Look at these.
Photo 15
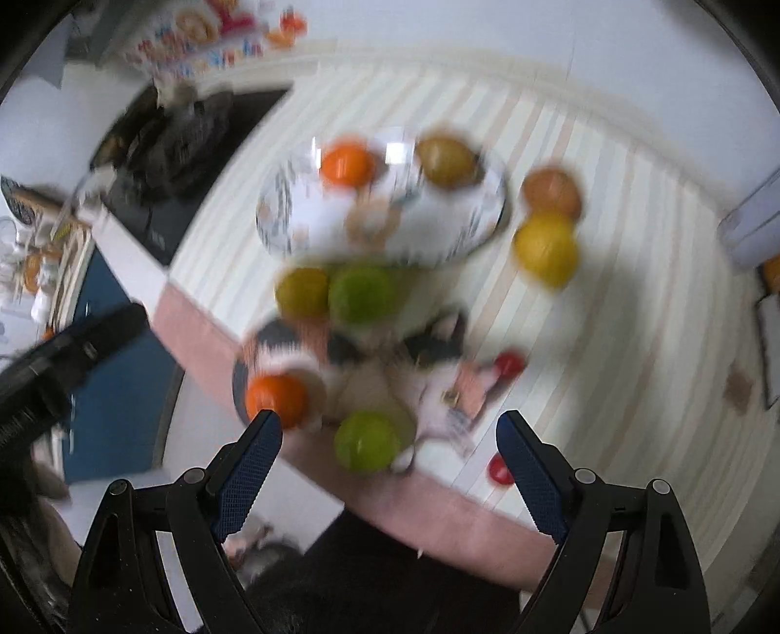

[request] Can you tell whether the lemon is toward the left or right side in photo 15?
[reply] right
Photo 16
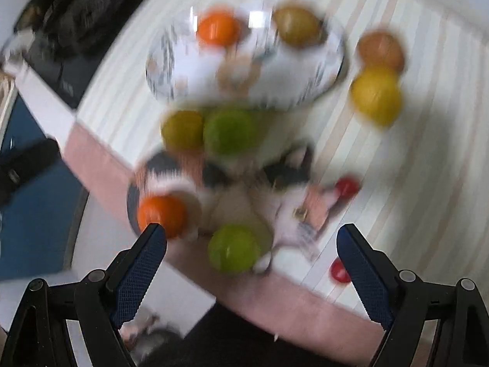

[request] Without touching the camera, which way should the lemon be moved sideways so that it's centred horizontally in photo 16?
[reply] left
